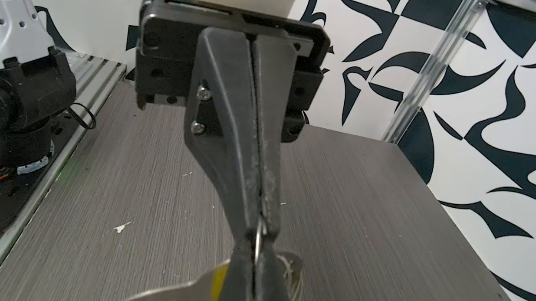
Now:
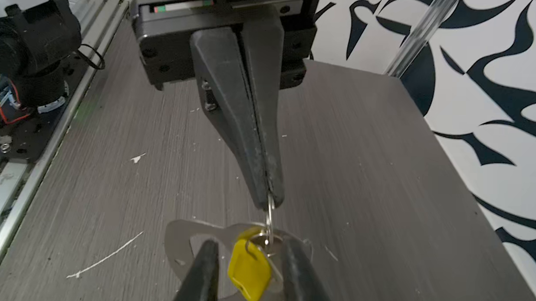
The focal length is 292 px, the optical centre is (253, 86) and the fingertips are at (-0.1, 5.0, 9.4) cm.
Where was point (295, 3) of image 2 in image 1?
[306, 44]
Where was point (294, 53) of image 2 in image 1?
[295, 101]
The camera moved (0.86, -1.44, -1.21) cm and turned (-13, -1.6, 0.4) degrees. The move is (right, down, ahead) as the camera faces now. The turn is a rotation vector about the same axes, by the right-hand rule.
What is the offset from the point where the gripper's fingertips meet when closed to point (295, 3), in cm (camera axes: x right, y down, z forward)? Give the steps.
Match in image 1: (306, 44)
Lens distortion: small, but non-square pixels can throw off triangulation
Depth ≈ 16.6 cm
Right of the camera ≈ 2.4 cm
Down from the camera ≈ -4.4 cm
From the fingertips = (right, down, depth) - fingertips = (2.4, -4.4, 16.6) - (-0.1, 5.0, 9.4) = (2.5, -9.4, 7.2) cm
Would closing now pinch that exact spot? no
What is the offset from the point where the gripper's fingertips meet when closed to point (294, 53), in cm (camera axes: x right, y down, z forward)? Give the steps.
Match in image 1: (295, 101)
Lens distortion: small, but non-square pixels can throw off triangulation
Depth ≈ 18.6 cm
Right of the camera = (x - centre x) * depth / focal length = (294 - 253) * 18.6 / 292 = 2.6 cm
Down from the camera = (y - centre y) * depth / focal length = (53 - 86) * 18.6 / 292 = -2.1 cm
From the fingertips = (right, down, depth) - fingertips = (2.6, -2.1, 18.6) - (-0.1, 5.0, 9.4) = (2.7, -7.1, 9.2) cm
Would closing now pinch that exact spot? no
